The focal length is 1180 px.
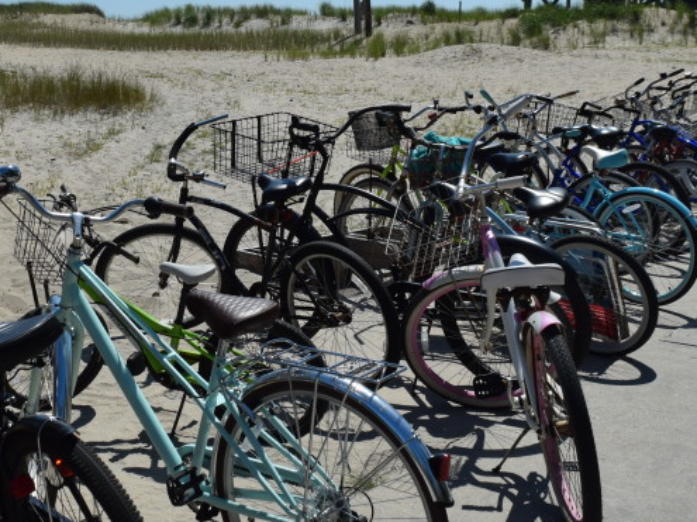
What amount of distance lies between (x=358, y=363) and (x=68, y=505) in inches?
48.1

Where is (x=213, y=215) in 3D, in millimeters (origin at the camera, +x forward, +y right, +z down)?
(10153, -1166, -387)

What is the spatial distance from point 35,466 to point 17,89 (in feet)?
42.8

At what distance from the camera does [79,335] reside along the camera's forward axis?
414cm

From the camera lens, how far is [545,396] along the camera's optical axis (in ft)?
14.7

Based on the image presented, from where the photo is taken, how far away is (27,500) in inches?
128

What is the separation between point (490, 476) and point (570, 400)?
85 centimetres

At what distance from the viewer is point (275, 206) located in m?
5.83

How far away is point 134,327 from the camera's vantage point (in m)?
3.88

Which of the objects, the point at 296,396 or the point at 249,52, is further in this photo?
the point at 249,52

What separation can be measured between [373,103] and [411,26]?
22.9m

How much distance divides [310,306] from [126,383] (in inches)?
100

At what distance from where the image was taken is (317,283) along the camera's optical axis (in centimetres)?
584

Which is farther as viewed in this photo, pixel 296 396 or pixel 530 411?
pixel 530 411

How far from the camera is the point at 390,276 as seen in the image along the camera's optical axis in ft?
24.4

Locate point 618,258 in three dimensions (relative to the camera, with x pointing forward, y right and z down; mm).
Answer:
(6222, 1366, -19)

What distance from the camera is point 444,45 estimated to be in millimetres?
28907

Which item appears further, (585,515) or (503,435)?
(503,435)

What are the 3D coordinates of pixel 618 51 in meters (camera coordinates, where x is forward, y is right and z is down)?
(28.21, 6.26, -4.90)

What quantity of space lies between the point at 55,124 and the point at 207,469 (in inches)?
414

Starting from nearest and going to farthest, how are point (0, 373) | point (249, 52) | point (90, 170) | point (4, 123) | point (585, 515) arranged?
point (0, 373) < point (585, 515) < point (90, 170) < point (4, 123) < point (249, 52)

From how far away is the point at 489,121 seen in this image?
7313mm

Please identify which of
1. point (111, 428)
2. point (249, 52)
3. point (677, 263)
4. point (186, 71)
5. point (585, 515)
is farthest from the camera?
point (249, 52)
